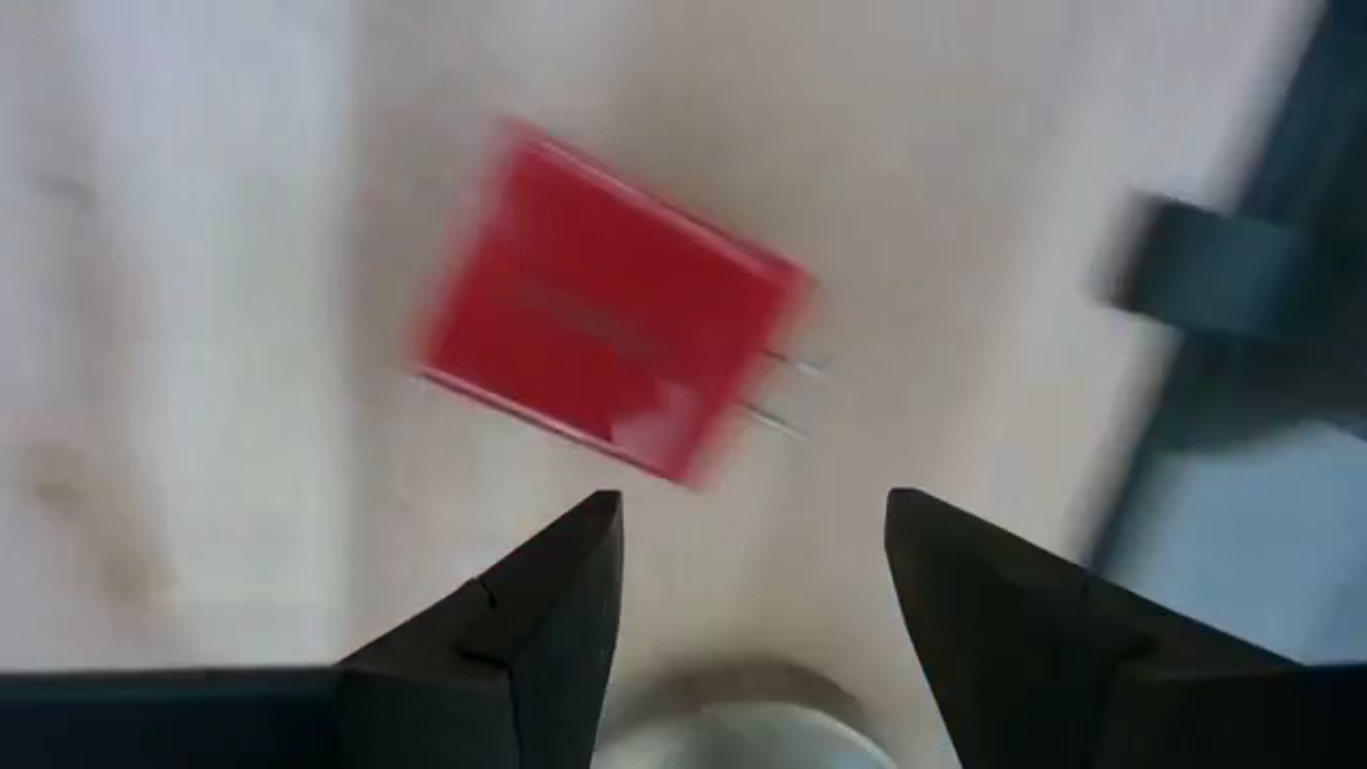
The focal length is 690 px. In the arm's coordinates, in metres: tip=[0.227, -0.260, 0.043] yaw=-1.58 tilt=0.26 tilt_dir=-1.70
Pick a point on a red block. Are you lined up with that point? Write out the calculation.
Red block: pixel (609, 300)
Where the gripper would land: (678, 396)
Gap right in the picture ≈ -0.018 m
Gap up in the picture ≈ 0.029 m
Picture right, in the arm's axes = (cos(yaw), sin(yaw)) = (cos(-1.58), sin(-1.58)) = (-0.009, -1.000)
Picture up, in the arm's axes = (-sin(yaw), cos(yaw)) = (1.000, -0.009)
Move = gap right · picture right + gap up · picture up = -0.018 · (-0.009, -1.000) + 0.029 · (1.000, -0.009) = (0.029, 0.018) m
Goal = tip + move = (0.227, -0.260) + (0.029, 0.018) = (0.256, -0.242) m
Distance to move = √(0.029² + 0.018²) = 0.034 m
Lined up (within 0.02 m)? 0.034 ≥ 0.02, so no
